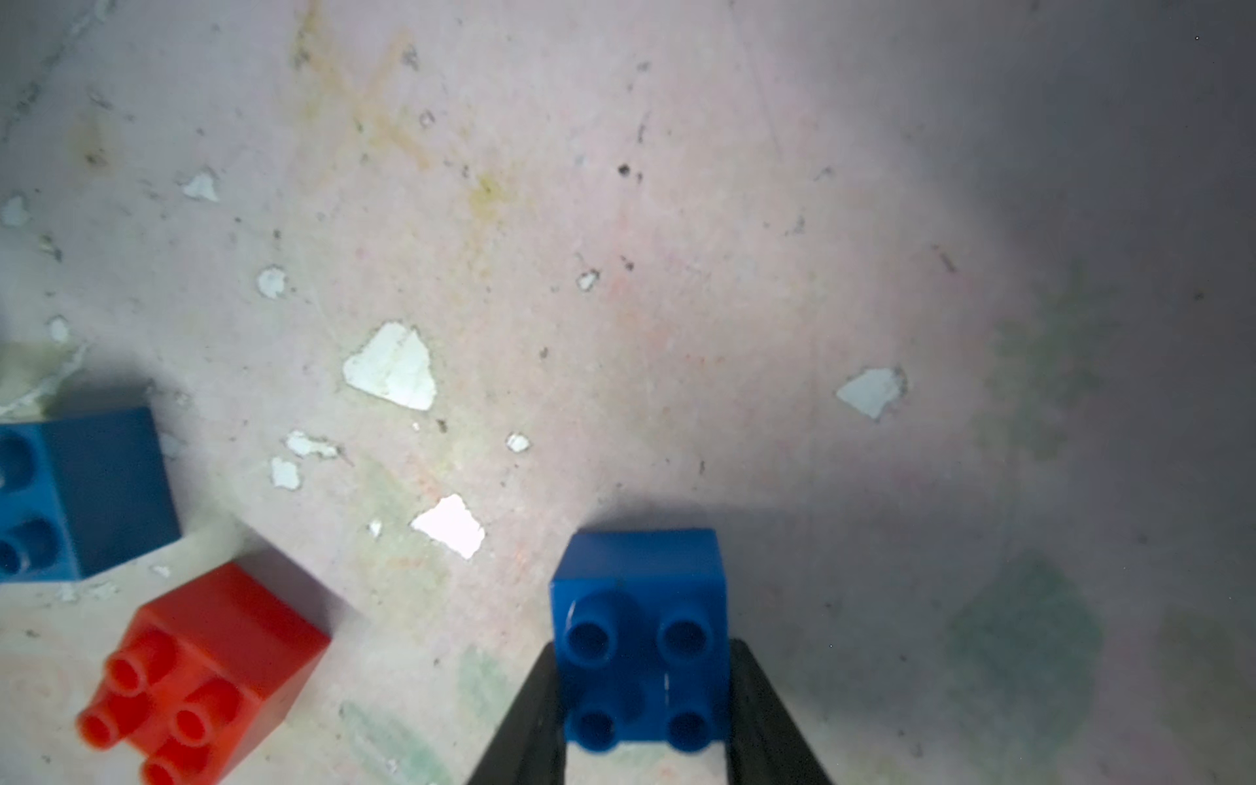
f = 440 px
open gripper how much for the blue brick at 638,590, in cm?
3.1
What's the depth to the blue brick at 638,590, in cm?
8.0
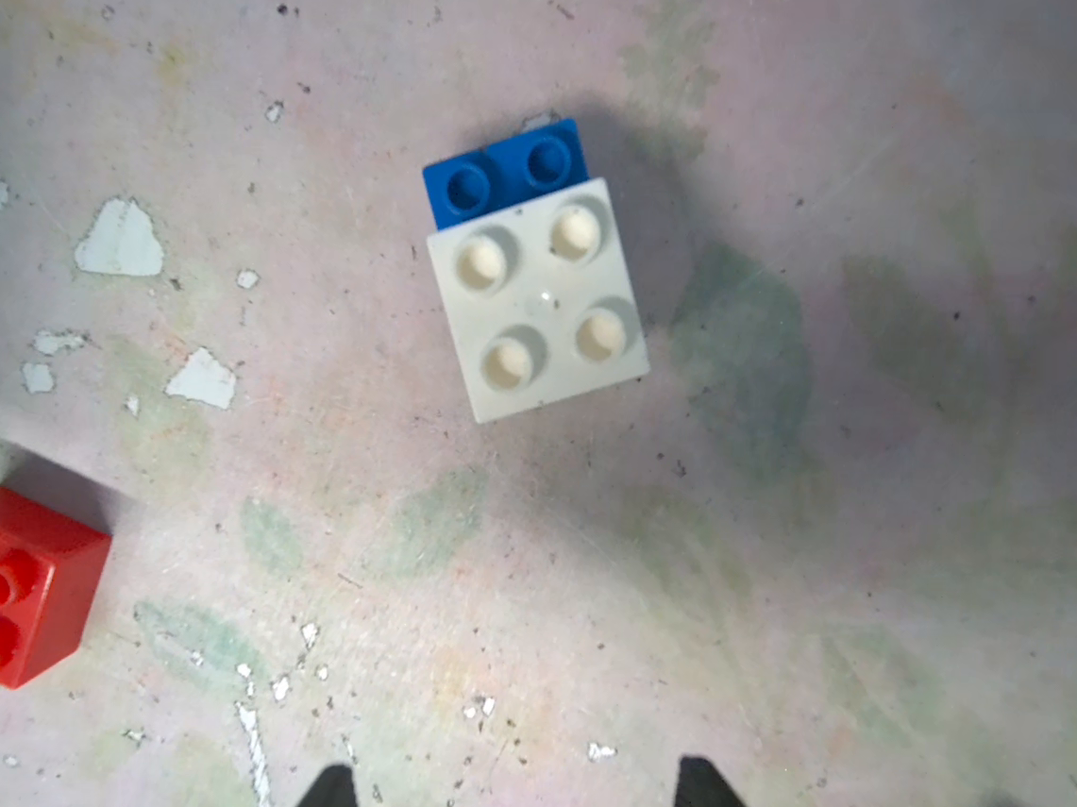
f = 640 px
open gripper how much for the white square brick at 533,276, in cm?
3.2
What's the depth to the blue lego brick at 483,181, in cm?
12.4
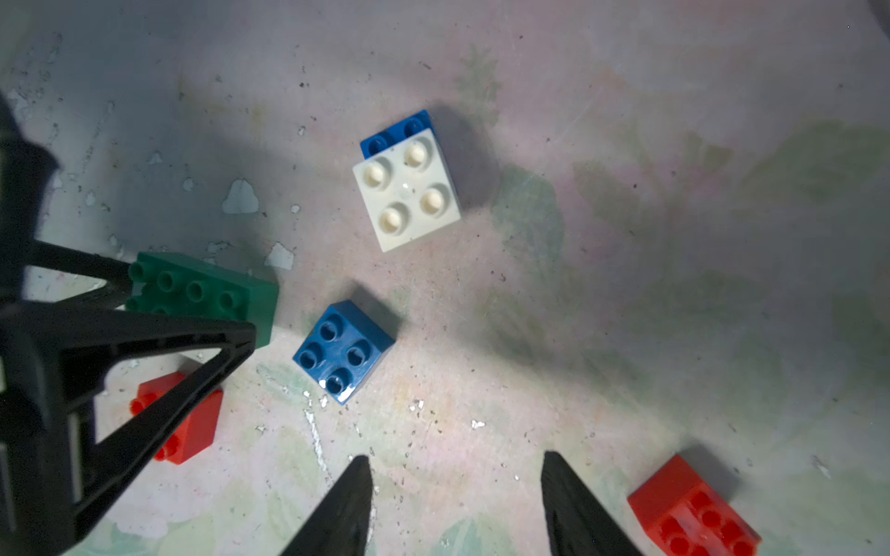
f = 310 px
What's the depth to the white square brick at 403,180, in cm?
11.4
